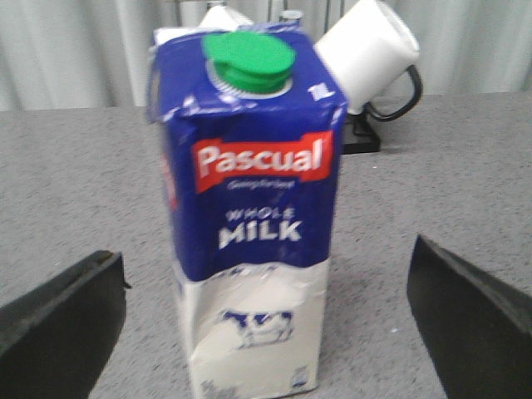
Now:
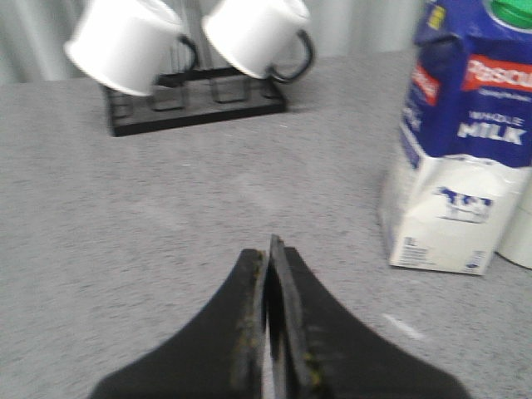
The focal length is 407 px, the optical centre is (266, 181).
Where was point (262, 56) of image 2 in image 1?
[361, 91]
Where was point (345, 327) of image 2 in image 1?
on the gripper
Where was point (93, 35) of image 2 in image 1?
hidden
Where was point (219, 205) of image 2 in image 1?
hidden
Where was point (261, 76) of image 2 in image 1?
[358, 112]
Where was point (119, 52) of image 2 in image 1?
hidden
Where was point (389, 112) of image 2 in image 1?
[499, 161]
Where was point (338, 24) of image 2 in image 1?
[440, 60]
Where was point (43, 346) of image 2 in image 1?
out of view
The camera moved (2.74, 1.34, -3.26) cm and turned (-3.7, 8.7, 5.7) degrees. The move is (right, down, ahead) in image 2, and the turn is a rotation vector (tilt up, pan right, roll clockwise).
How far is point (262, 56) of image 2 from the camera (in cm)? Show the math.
Same point in image 1: (361, 91)
Lens distortion: small
Without the rotation = (361, 91) rotated by (3.7, -8.7, -5.7) degrees = (288, 59)
Parallax in x = 288 - 262 = 26 px
Pixels from centre = 288 - 266 = 22 px
Depth = (focal length · move right - pixels from centre · move ahead) / parallax = (407 · 2.74 - 22 · (-3.26)) / 26 = (1115.18 - (-71.72)) / 26 = 1186.9 / 26 = 45.7 cm
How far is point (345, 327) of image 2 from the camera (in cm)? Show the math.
Same point in image 1: it moves with the camera, so can't triangulate
Estimated depth ≈ 7.4 cm
